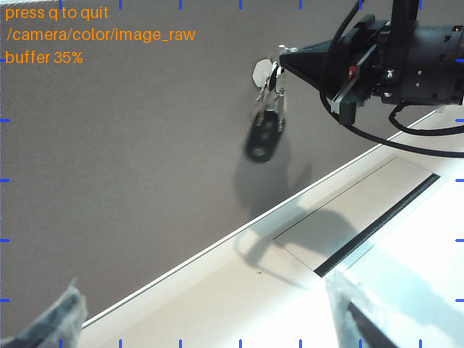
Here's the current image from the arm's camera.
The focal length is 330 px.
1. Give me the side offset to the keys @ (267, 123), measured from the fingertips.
right 4.3 cm
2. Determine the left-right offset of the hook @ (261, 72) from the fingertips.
right 3.3 cm
